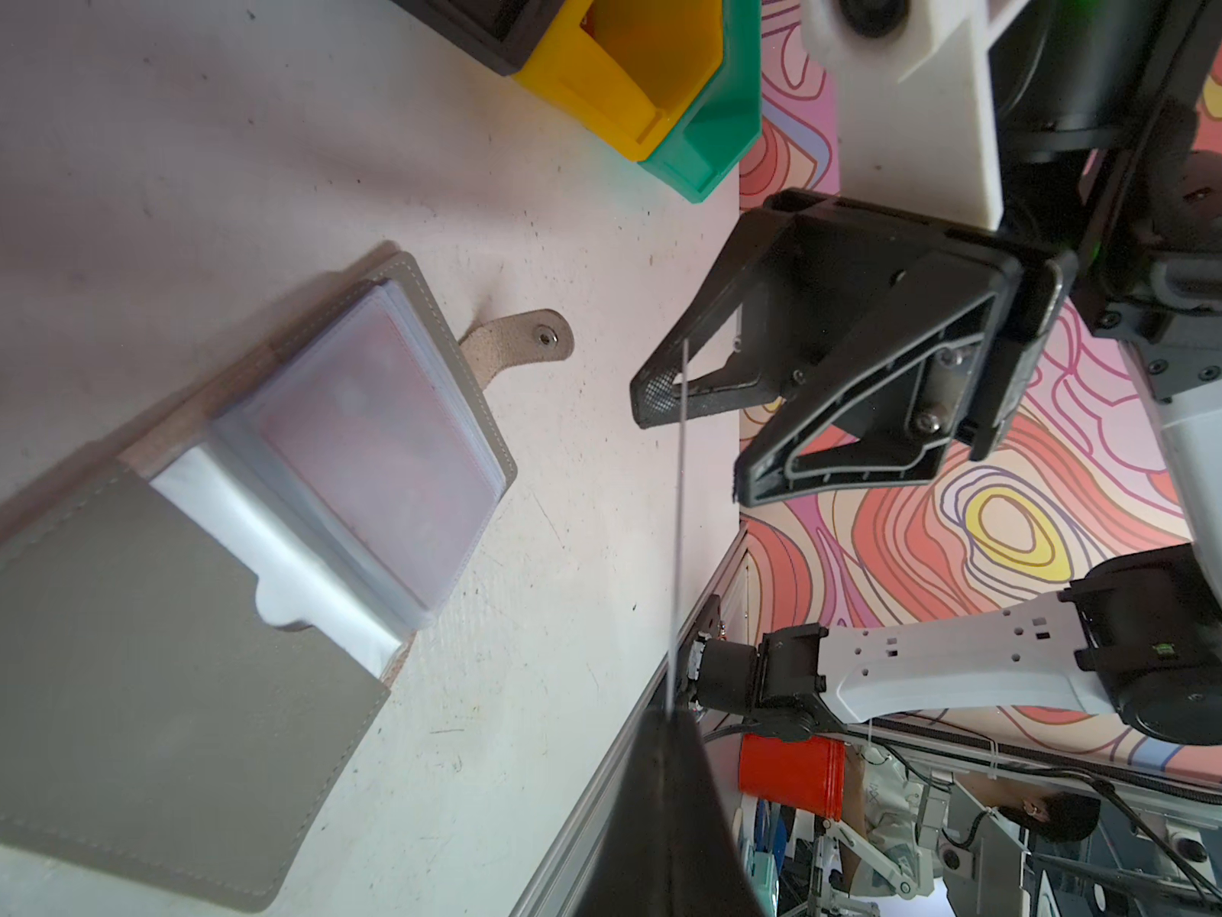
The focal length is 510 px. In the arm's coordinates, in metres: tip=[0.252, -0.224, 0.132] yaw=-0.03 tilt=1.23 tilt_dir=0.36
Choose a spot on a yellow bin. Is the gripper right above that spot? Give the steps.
Yellow bin: at (600, 78)
Going straight down, the gripper lands at: (239, 644)
Error right in the image ≈ 0.134 m
Error up in the image ≈ 0.192 m
Image right, in the arm's axes = (cos(yaw), sin(yaw)) = (cos(-0.03), sin(-0.03)) = (1.000, -0.030)
Image up, in the arm's axes = (-sin(yaw), cos(yaw)) = (0.030, 1.000)
Move = error right × image right + error up × image up = 0.134 × (1.000, -0.030) + 0.192 × (0.030, 1.000) = (0.140, 0.188) m
Target = tip + move = (0.252, -0.224) + (0.140, 0.188) = (0.392, -0.036) m
Distance to move = √(0.140² + 0.188²) = 0.234 m
Lined up (within 0.02 m)? 0.234 ≥ 0.02, so no
